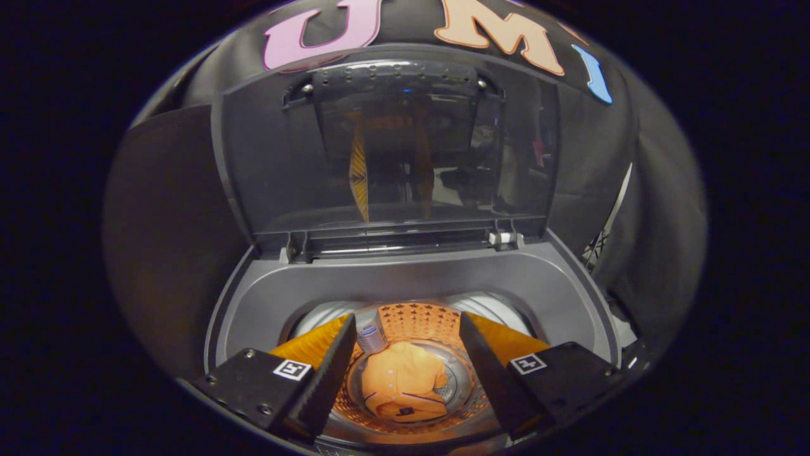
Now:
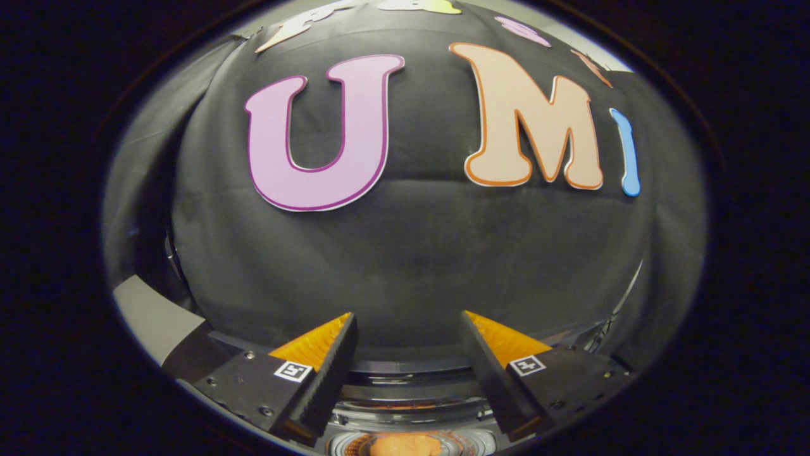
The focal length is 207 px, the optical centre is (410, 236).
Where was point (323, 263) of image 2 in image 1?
hidden
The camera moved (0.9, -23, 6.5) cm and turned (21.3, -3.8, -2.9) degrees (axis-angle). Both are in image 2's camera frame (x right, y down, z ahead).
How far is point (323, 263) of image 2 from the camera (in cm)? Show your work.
Match in image 1: hidden, so can't triangulate
Depth ≈ 32.5 cm
